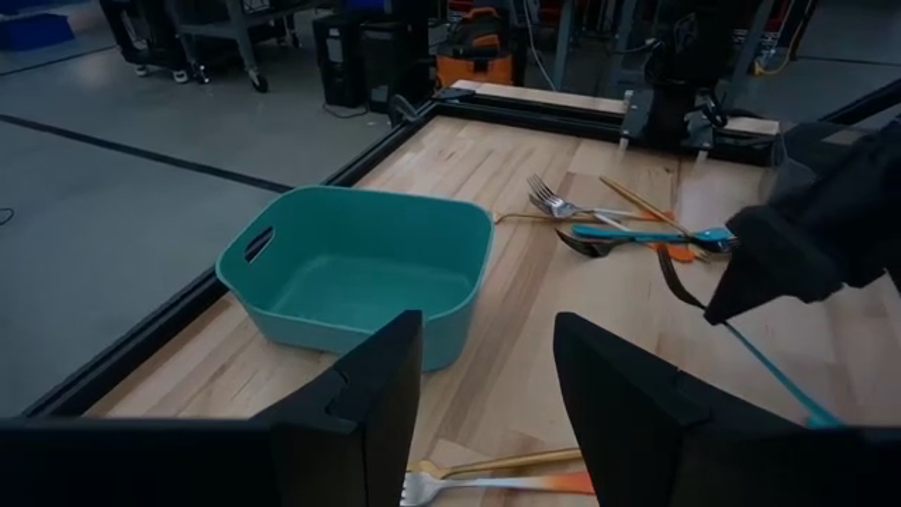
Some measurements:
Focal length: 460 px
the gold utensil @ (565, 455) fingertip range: 23.3 centimetres.
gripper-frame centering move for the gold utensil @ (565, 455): Right 6.4 centimetres, then down 17.2 centimetres.
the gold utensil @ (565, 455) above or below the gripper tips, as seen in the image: Below.
